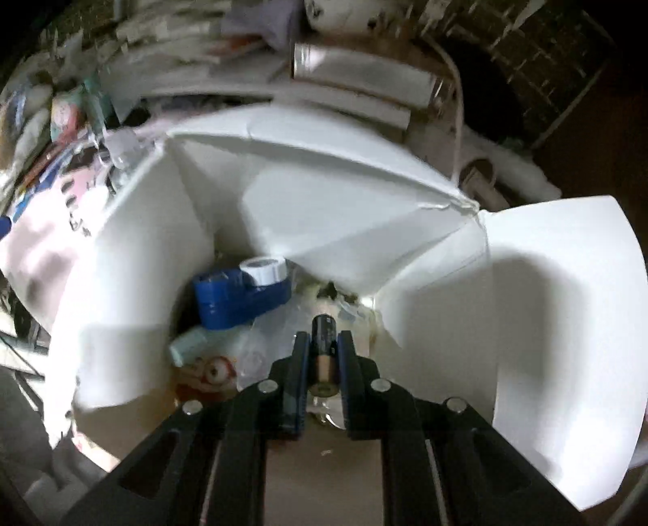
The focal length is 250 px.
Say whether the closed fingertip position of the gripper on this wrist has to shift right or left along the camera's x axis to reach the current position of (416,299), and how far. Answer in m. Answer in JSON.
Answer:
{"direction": "right", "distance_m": 0.052}

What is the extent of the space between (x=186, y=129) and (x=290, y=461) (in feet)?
0.759

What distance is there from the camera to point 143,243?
93 millimetres

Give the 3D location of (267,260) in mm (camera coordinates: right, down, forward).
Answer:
(-37, -9, 160)

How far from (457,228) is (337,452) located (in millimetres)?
186

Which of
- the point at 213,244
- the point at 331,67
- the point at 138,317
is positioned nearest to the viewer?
the point at 138,317

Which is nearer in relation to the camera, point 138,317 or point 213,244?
point 138,317

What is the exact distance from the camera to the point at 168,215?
0.106m

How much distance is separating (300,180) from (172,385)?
0.141 m

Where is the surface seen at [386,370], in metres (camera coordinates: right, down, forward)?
(0.042, 0.064, 0.152)

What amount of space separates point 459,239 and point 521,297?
0.042 m

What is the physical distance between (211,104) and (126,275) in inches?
11.25

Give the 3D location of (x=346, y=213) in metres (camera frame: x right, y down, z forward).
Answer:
(0.012, -0.030, 0.122)

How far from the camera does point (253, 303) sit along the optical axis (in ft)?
0.460

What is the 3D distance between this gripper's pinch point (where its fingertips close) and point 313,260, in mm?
60

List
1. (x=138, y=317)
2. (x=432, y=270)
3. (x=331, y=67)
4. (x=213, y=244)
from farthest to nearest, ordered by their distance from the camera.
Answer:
(x=331, y=67), (x=213, y=244), (x=432, y=270), (x=138, y=317)

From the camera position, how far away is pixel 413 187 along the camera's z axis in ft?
0.312

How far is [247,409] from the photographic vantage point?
0.065 meters

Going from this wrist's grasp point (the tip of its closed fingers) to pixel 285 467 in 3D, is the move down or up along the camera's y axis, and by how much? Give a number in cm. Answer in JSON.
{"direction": "down", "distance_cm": 12.1}

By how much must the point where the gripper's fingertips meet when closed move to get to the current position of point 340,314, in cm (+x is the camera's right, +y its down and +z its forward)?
(1.1, -0.6, 5.8)

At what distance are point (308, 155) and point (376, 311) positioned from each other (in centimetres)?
13.1

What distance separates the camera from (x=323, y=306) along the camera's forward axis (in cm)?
18.9

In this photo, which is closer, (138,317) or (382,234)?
(138,317)

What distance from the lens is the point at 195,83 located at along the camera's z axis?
19.3 cm

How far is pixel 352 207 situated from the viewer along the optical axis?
0.384 feet

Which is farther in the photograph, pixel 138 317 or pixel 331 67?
pixel 331 67

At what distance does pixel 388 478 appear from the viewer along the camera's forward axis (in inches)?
1.65
